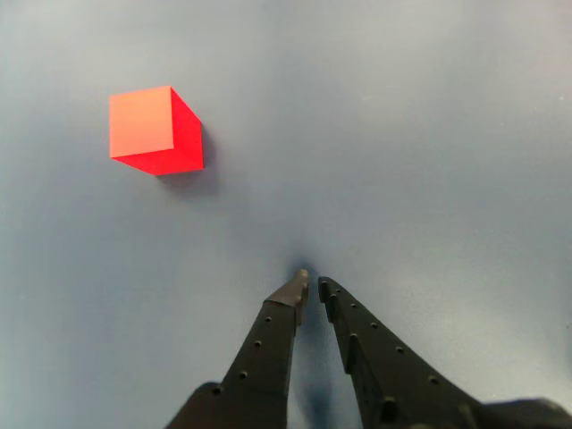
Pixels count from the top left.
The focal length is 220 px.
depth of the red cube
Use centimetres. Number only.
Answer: 11.7
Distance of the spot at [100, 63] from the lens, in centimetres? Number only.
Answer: 16.0
